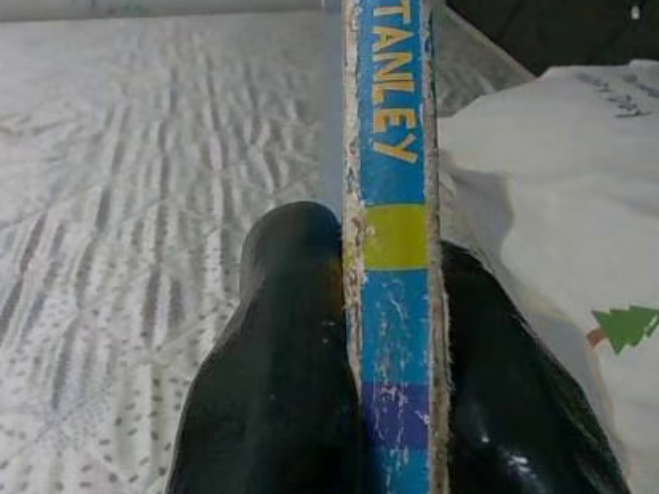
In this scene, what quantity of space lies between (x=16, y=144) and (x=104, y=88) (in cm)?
21.4

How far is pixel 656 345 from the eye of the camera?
0.459m

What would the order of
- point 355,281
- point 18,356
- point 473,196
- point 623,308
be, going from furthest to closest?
point 473,196 > point 18,356 > point 623,308 > point 355,281

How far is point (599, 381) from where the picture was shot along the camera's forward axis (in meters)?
0.482

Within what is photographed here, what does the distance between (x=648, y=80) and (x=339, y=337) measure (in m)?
0.750

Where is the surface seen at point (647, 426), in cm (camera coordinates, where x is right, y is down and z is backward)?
(21.2, 12.0, -44.2)

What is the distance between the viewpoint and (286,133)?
3.078 ft

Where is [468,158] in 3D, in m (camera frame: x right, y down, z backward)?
(0.156, -0.101, -0.727)

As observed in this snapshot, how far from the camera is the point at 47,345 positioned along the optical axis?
590 millimetres

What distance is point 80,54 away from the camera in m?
1.187

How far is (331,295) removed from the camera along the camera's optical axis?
0.236ft

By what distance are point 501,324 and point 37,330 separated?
2.007ft

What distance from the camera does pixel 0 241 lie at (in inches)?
28.11

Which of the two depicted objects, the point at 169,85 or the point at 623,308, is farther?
the point at 169,85

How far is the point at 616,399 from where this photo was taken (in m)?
0.464

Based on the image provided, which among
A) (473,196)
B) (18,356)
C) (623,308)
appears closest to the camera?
(623,308)

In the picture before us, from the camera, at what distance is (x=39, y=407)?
1.750ft

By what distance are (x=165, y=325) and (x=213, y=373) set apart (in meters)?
0.568

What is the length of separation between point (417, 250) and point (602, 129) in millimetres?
623

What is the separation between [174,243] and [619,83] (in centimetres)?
52.2

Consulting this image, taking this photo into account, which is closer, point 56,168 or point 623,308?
point 623,308

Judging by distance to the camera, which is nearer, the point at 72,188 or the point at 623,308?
the point at 623,308

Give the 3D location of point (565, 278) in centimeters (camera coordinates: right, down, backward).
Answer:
(19.4, 2.5, -53.7)
